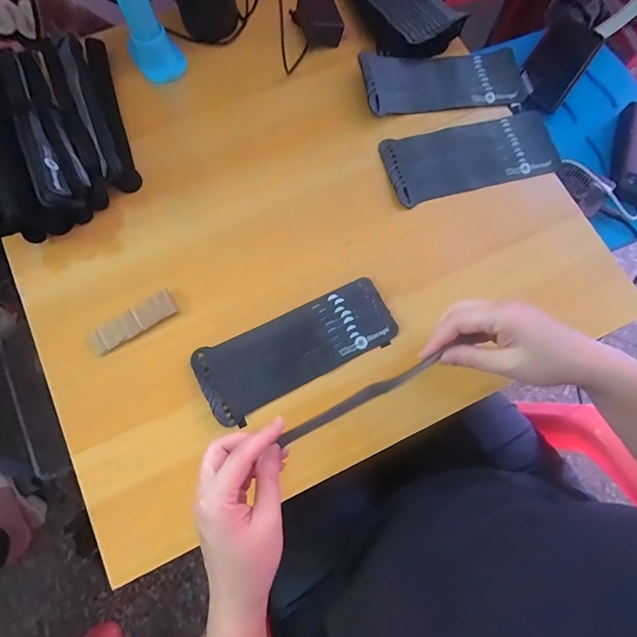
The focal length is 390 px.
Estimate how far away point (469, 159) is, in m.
0.431
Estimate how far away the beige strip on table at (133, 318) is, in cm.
38.7
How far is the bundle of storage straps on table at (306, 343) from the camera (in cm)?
39.7
